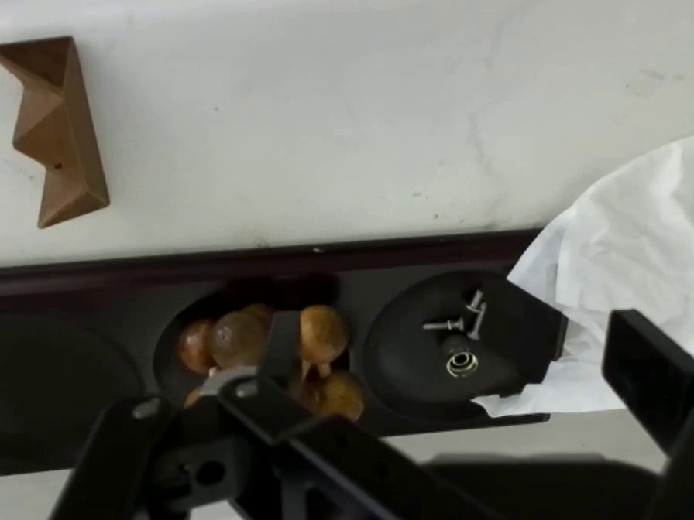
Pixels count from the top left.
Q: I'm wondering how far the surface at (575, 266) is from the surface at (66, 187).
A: About 20.0 cm.
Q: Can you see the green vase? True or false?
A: False.
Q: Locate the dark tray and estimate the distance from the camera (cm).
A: (36, 393), 25.7 cm
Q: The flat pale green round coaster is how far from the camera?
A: I can't see the flat pale green round coaster here.
